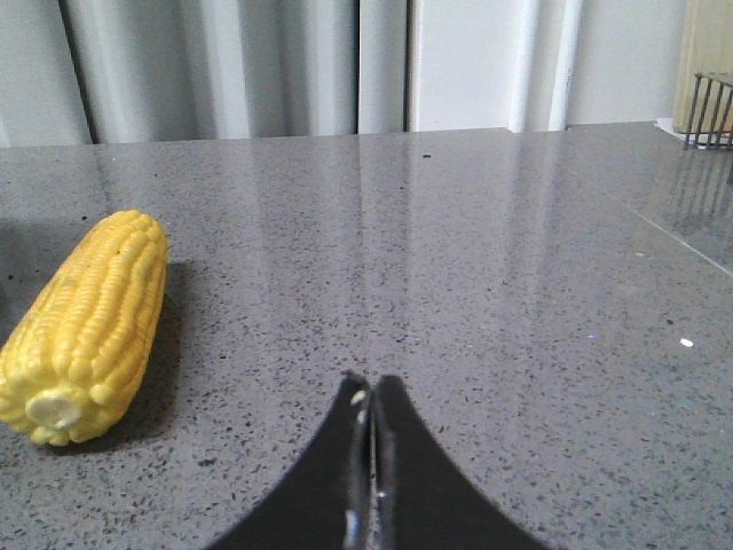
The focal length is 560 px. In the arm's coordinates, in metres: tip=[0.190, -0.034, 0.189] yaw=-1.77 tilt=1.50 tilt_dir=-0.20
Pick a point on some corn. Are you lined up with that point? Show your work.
Corn: pixel (85, 325)
Going straight down, the gripper lands: below the image
Gap right in the image ≈ -0.108 m
Gap up in the image ≈ 0.090 m
Image right, in the arm's axes = (cos(yaw), sin(yaw)) = (cos(-1.77), sin(-1.77)) = (-0.198, -0.980)
Image up, in the arm's axes = (-sin(yaw), cos(yaw)) = (0.980, -0.198)
Move = gap right × image right + gap up × image up = -0.108 × (-0.198, -0.980) + 0.090 × (0.980, -0.198) = (0.110, 0.088) m
New position = tip + move = (0.190, -0.034) + (0.110, 0.088) = (0.300, 0.054) m
Distance to move = √(0.110² + 0.088²) = 0.141 m
Lined up (within 0.02 m)? 0.141 ≥ 0.02, so no
